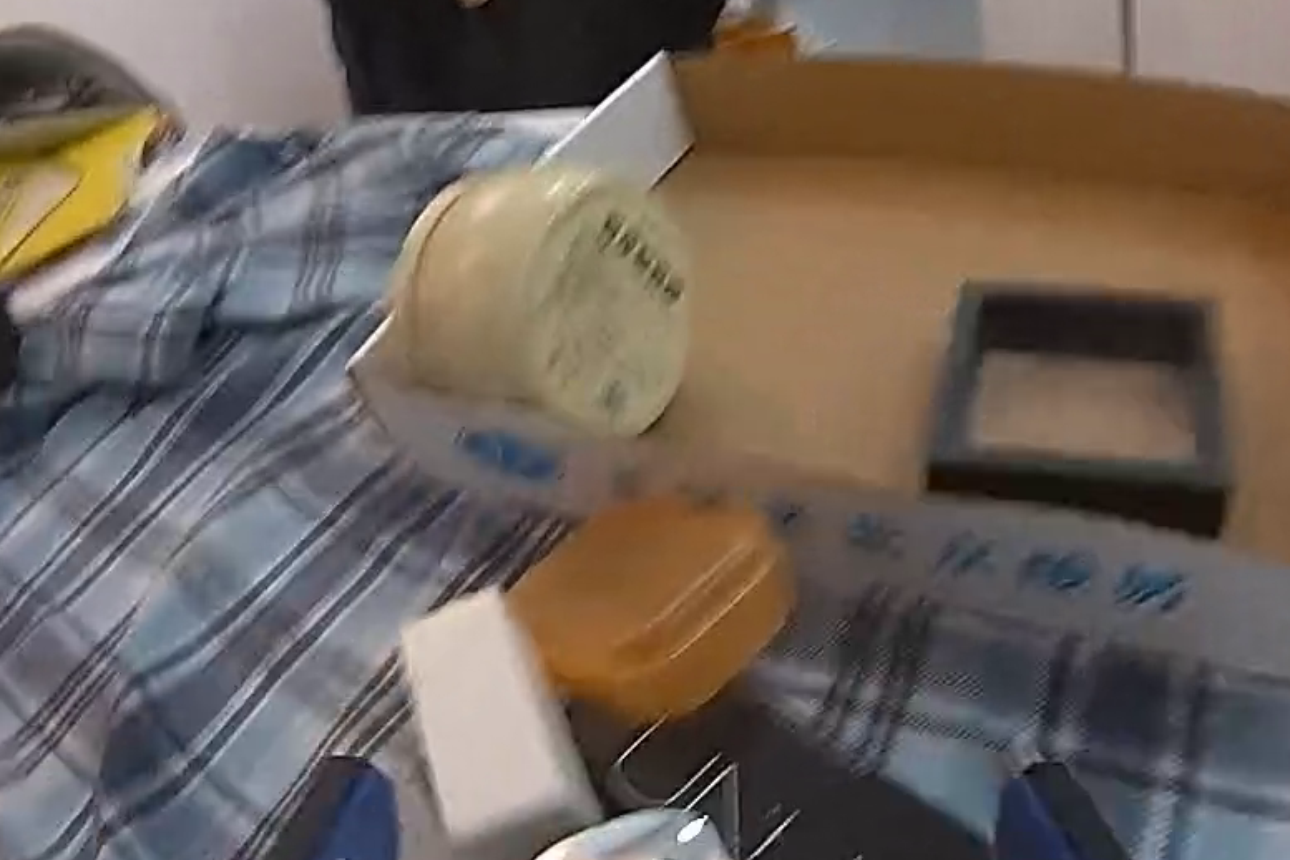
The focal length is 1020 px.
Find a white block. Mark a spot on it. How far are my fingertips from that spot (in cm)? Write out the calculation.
Where the fingertips would meet: at (695, 787), depth ~ 12.9 cm
White block: at (510, 787), depth ~ 14.9 cm
Ahead = object depth - fingertip depth = 14.9 - 12.9 = 2.0 cm
Right of the fingertips ~ -2.8 cm
Down from the fingertips ~ 0.6 cm
Straight-line distance = sqrt(ahead**2 + right**2 + down**2) = sqrt(2.0**2 + (-2.8)**2 + 0.6**2) = 3.5 cm
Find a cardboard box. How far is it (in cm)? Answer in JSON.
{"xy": [842, 195], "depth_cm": 32.7}
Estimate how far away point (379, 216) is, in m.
0.369
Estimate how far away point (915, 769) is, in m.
0.185
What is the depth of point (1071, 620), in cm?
19.2
